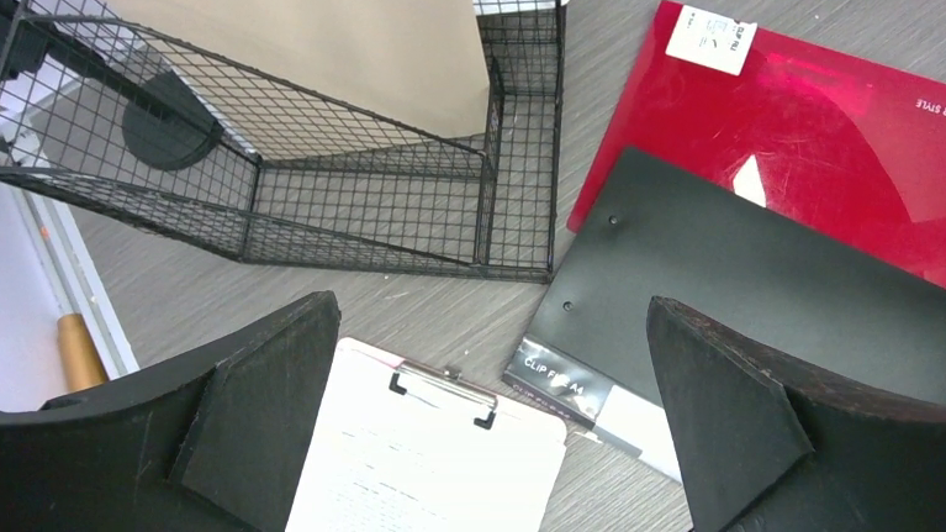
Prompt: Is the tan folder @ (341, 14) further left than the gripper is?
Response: Yes

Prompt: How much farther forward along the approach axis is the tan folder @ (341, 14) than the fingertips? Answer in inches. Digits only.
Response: 10.3

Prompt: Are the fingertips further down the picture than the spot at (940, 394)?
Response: No

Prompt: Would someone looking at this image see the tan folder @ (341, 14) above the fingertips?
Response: Yes

